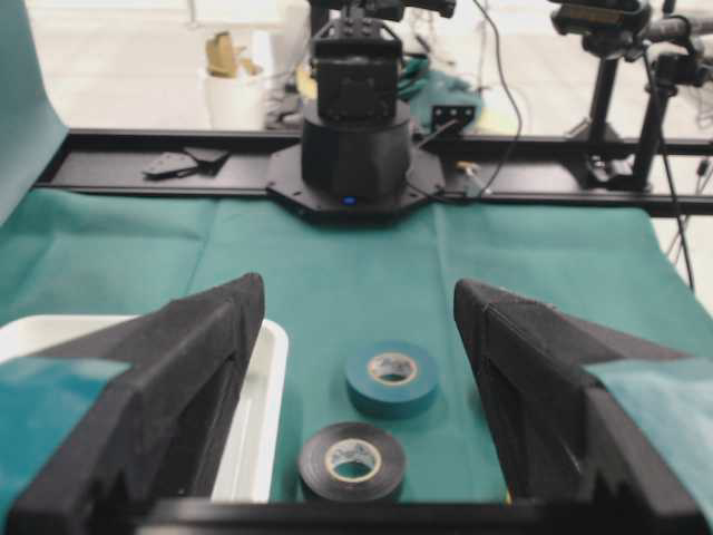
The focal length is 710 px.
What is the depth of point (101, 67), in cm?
326.8
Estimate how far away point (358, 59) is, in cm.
74.6
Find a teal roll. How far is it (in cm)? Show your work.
Position in the image: (421, 386)
Edges: (345, 379), (438, 379)
Size in the image = 438 - 345 = 93 px
True size ≈ 7.1 cm
Distance = focal length × true size / size in the image = 710 × 7.1 / 93 = 54.2 cm
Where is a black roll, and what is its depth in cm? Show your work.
Position in the image: (322, 464)
Edges: (298, 461), (406, 461)
Size in the image = 406 - 298 = 108 px
True size ≈ 7.2 cm
Distance = focal length × true size / size in the image = 710 × 7.2 / 108 = 47.3 cm
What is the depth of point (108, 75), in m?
3.159
